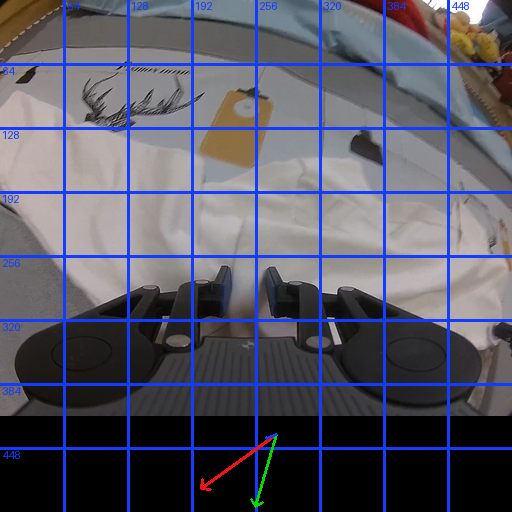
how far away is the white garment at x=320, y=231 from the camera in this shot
7.1 inches
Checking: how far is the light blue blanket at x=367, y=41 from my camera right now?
14.2 inches
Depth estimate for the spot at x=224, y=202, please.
7.9 inches
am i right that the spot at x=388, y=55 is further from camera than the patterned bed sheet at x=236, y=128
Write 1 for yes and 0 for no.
1
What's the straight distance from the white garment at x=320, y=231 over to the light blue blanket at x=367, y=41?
18.2 inches
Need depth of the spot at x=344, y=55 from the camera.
15.3 inches
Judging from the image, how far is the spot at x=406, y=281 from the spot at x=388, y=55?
18.7 inches
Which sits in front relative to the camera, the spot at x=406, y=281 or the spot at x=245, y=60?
the spot at x=406, y=281
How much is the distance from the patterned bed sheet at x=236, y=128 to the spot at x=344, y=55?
13.6 inches
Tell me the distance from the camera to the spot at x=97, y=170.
7.9 inches
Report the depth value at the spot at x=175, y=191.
7.5 inches
